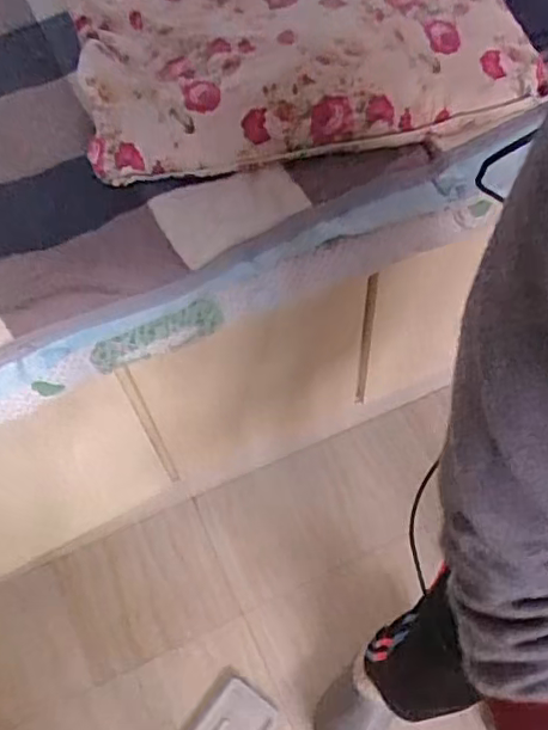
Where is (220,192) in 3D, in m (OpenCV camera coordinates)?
(-0.063, -0.210, 0.852)

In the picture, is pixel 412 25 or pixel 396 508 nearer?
pixel 412 25

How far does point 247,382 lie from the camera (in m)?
1.09

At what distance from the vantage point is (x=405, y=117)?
85.1cm

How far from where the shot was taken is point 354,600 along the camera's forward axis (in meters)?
1.30

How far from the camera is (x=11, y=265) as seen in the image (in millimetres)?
796

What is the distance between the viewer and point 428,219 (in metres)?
0.89

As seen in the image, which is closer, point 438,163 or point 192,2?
point 438,163

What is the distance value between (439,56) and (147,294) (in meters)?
0.46

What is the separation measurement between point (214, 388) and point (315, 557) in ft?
1.62

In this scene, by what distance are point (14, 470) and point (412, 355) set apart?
760 millimetres

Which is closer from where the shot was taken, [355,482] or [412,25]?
[412,25]

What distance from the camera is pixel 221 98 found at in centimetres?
83.7

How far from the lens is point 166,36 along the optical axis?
3.029ft

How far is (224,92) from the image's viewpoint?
0.84 metres

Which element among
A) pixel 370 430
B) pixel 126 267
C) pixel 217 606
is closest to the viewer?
pixel 126 267

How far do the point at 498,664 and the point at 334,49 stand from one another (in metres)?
0.74

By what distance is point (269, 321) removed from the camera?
36.39 inches

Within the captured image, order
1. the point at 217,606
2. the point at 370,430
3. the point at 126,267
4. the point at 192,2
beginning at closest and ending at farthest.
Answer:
1. the point at 126,267
2. the point at 192,2
3. the point at 217,606
4. the point at 370,430

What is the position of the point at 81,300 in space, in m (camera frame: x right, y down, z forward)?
(-0.214, -0.071, 0.782)

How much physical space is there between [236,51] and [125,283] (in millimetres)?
318

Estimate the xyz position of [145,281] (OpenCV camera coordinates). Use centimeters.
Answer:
(-14.8, -9.5, 80.4)

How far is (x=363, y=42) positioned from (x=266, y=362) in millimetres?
456
